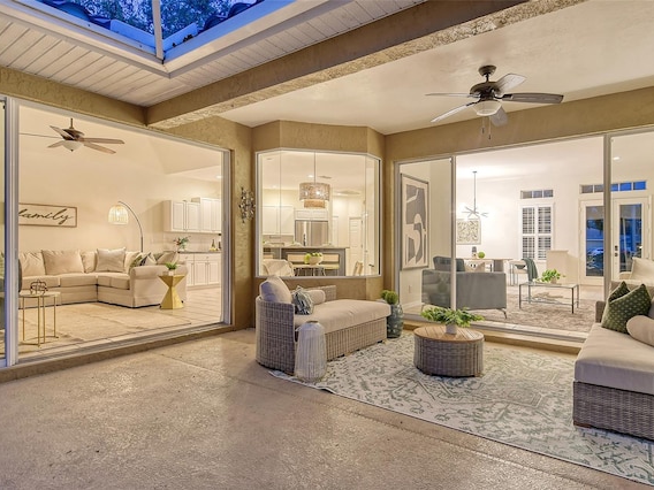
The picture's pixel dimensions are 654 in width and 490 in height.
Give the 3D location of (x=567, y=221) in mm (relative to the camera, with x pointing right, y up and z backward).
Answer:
(6113, 601, -9854)

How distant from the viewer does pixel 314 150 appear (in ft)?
18.7

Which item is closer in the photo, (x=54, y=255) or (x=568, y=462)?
(x=568, y=462)

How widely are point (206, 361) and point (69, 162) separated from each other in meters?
6.79

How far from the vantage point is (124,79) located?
3854 mm

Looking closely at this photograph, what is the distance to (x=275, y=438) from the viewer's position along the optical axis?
8.19 ft

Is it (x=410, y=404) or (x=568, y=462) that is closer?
(x=568, y=462)

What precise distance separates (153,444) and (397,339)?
3.29 meters

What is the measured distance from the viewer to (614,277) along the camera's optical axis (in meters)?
4.84

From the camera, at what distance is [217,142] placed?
213 inches

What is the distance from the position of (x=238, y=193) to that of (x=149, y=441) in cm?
374

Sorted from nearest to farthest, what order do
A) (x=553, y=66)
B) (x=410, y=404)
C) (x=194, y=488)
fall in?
(x=194, y=488) → (x=410, y=404) → (x=553, y=66)

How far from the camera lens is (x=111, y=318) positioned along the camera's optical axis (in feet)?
20.9

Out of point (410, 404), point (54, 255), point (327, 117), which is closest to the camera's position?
point (410, 404)

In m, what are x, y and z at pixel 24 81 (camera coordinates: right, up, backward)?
(-2.79, 1.52, -3.73)

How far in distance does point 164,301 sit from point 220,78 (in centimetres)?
479

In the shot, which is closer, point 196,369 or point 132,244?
point 196,369

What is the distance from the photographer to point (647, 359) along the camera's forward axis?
96.5 inches

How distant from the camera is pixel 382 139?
6.24 metres

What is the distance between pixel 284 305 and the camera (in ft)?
12.5

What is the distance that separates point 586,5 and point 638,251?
3.55 metres

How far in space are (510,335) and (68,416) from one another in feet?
15.5

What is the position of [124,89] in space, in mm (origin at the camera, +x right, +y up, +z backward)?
(-2064, 1596, -4094)
